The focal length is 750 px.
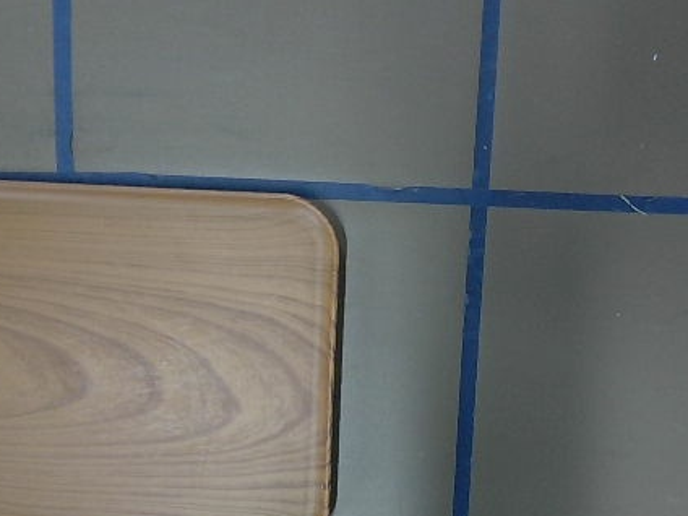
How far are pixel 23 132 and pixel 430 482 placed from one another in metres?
0.320

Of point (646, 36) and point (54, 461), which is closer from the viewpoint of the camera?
point (646, 36)

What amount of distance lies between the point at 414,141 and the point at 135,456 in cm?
25.6

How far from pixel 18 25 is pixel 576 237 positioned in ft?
1.134

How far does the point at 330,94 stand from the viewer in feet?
1.461

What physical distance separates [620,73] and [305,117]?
0.184m

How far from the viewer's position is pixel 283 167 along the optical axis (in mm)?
450

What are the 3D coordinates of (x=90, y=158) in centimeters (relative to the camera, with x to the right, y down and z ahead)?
(-14.8, -5.8, 45.6)

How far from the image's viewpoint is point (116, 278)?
459 mm

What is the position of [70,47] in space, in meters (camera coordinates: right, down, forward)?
(-0.156, -0.120, 0.453)

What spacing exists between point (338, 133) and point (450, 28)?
88mm

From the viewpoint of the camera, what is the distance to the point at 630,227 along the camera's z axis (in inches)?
17.32

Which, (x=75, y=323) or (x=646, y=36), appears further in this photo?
(x=75, y=323)

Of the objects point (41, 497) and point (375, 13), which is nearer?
point (375, 13)

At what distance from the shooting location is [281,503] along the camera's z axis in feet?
1.513

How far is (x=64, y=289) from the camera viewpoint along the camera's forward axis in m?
0.461

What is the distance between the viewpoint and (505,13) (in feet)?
1.431

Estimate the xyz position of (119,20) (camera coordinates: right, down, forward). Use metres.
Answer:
(-0.128, -0.135, 0.450)

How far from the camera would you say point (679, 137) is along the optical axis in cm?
43.5

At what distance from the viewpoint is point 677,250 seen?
1.441ft
